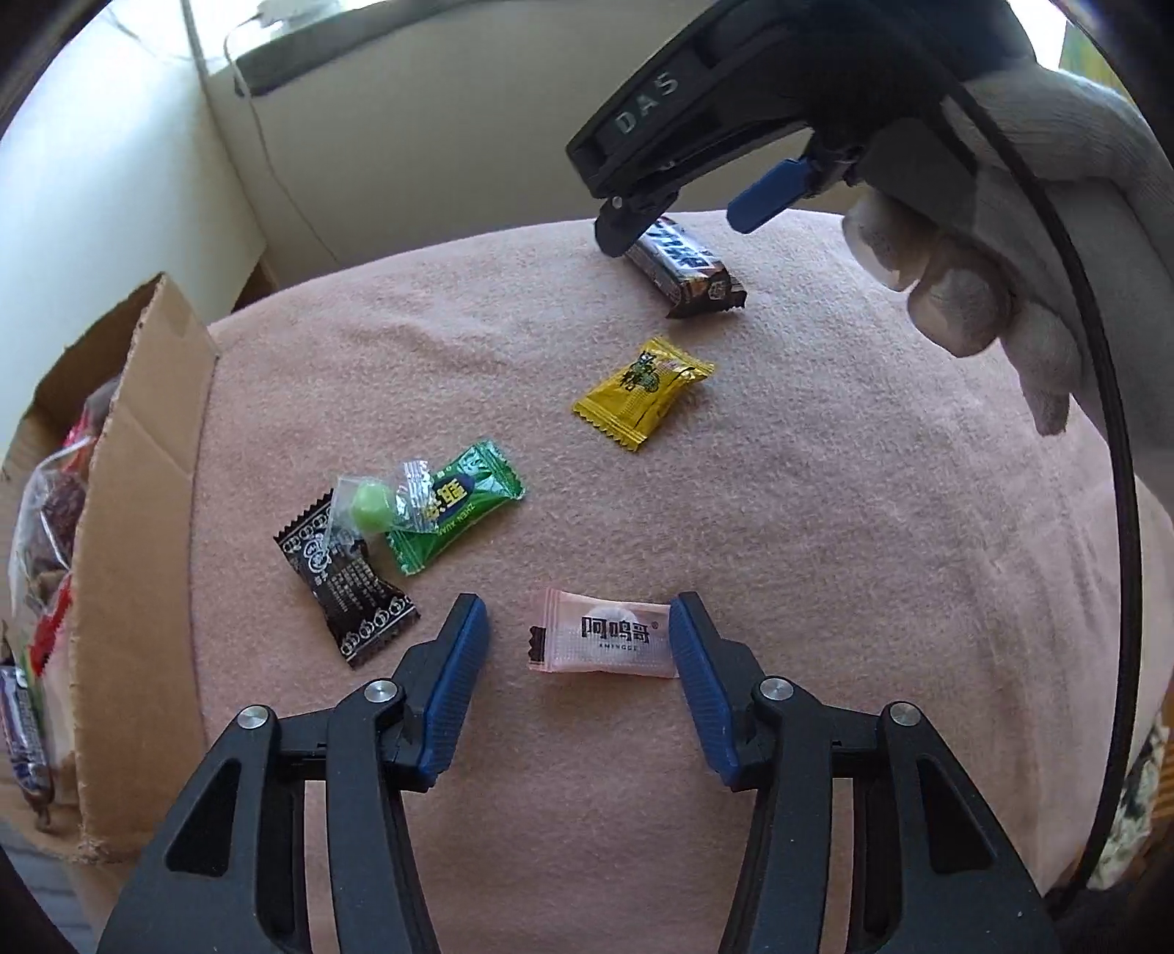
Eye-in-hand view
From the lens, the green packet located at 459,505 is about 13.5 cm away.
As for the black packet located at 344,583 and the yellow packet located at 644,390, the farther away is the yellow packet.
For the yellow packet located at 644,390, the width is 2.3 cm.
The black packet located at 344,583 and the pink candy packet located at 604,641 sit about 7.8 cm from each other.
